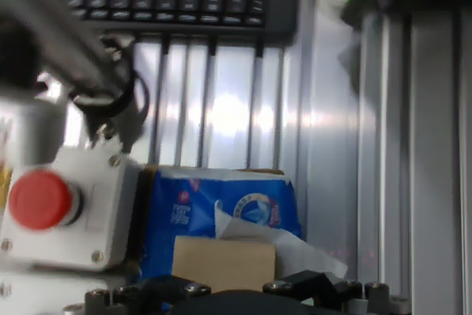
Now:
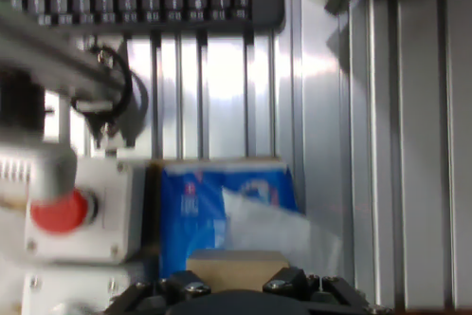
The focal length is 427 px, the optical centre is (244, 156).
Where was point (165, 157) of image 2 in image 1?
[161, 164]
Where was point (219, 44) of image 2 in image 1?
[229, 53]
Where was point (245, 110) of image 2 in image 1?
[250, 128]
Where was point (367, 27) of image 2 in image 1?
[380, 49]
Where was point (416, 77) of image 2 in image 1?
[429, 103]
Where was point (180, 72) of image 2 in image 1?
[186, 81]
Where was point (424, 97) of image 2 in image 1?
[436, 124]
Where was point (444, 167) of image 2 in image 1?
[454, 199]
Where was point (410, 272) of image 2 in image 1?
out of view
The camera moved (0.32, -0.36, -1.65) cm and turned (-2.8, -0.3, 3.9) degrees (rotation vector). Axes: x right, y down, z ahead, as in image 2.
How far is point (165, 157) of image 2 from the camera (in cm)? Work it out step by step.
In image 1: (161, 164)
Lens distortion: small
Corrected for the turn = (161, 164) rotated by (2.8, 0.3, -3.9) degrees = (163, 149)
Disparity in y = 149 - 157 = -8 px, too small to triangulate
Estimated depth ≈ 37.2 cm
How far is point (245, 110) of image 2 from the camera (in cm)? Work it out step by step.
In image 1: (250, 128)
Lens distortion: small
Corrected for the turn = (250, 128) rotated by (2.8, 0.3, -3.9) degrees = (250, 107)
Disparity in x = 250 - 245 = 5 px, too small to triangulate
Estimated depth ≈ 37.3 cm
